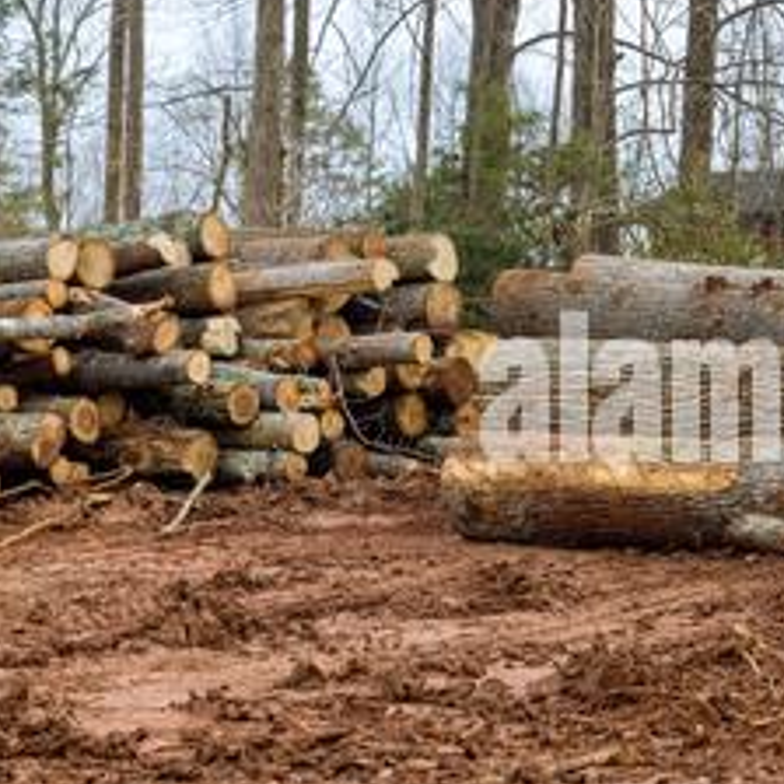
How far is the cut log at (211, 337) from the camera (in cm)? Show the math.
Edge pixels: (181, 337), (241, 337)
True span: about 36.4 cm
Span in pixels = 241 - 181 = 60 px
Focal length: about 1900 px
Depth = focal length * true span / span in pixels = 1900 * 36.4 / 60 = 1152.7 cm
